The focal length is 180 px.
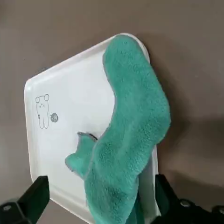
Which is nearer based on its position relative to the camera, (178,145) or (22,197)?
(22,197)

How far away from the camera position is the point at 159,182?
12.2 cm

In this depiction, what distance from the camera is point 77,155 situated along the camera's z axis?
237mm

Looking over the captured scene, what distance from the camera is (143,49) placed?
0.530 feet

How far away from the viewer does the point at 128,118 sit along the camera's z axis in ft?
0.515

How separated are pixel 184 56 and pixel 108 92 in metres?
0.094

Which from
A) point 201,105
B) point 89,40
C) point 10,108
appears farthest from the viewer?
point 10,108

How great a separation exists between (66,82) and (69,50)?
4.8cm

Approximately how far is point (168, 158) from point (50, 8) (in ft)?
0.991

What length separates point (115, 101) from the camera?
17.4 cm

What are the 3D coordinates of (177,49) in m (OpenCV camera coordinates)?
(0.055, -0.052, 0.151)

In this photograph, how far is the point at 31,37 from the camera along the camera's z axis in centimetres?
36.9

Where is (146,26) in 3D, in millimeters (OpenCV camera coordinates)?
(33, -82, 171)

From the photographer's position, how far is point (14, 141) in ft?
1.590

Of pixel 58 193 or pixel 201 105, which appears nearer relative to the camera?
pixel 201 105

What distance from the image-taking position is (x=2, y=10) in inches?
19.55

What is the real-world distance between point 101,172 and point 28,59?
319mm
